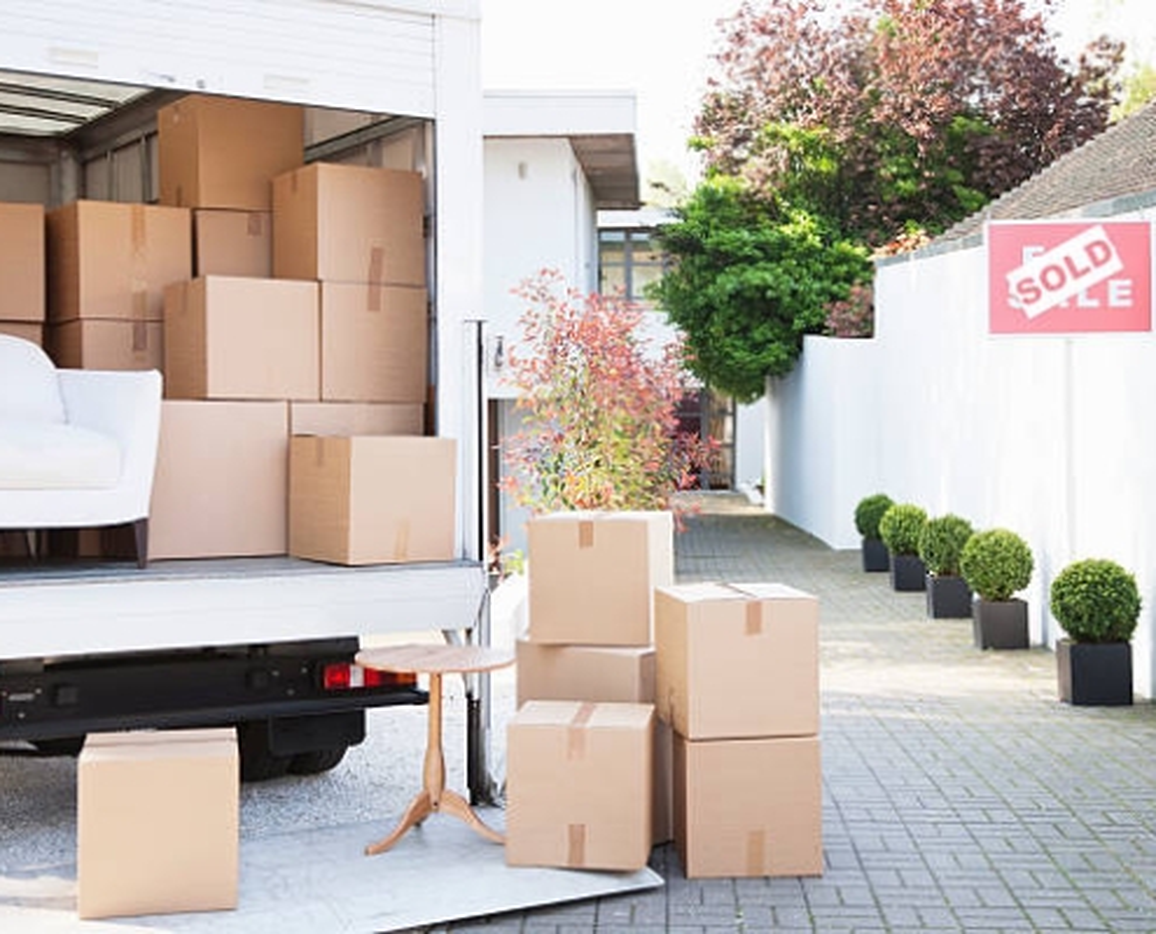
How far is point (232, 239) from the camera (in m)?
7.887
